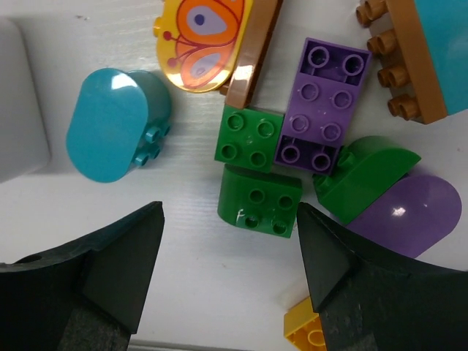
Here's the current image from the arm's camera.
Question: If the butterfly were spun around to face directly away from the teal rounded lego at (119, 124), which side of the picture would it be facing, right or left?
Answer: Right.

Question: If this photo were mirrored top-to-bottom, would the purple lego at (332, 71) appear on the right or left of the green brick at (257, 201)?
Answer: Right.

Question: Tapping the purple lego at (332, 71) on its left side as the camera sees it: will that move the purple lego at (332, 71) away from the teal rounded lego at (119, 124)?
Answer: Yes.

